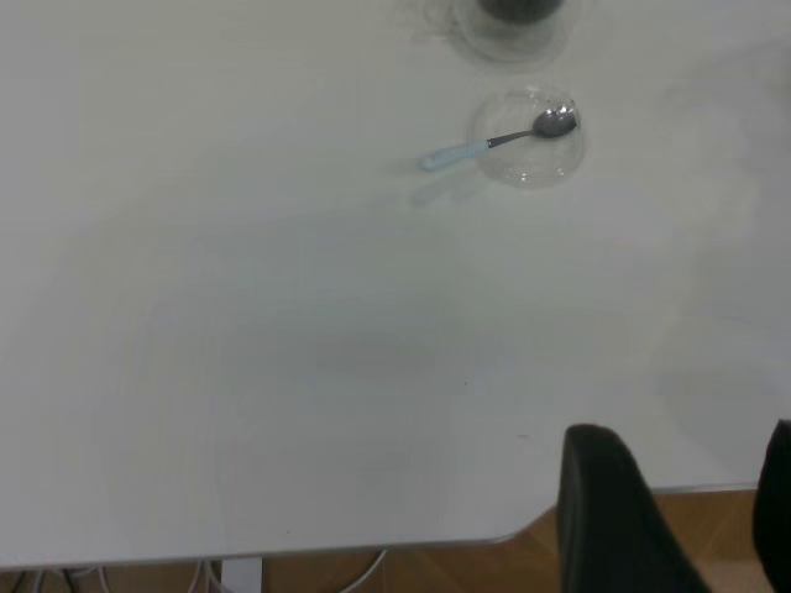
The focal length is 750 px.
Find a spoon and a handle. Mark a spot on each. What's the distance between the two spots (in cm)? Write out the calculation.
Spoon: at (553, 124), depth ≈ 56.3 cm
Handle: at (446, 157), depth ≈ 54.9 cm
Difference in the image plane ≈ 8.4 cm
Depth difference = 56.3 - 54.9 = 1.4 cm
Straight-line distance = √(difference in the image plane² + depth difference²) = √(8.4² + 1.4²) = 8.5 cm
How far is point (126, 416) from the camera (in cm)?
46.9
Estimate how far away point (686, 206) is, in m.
0.54
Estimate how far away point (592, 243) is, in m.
0.53
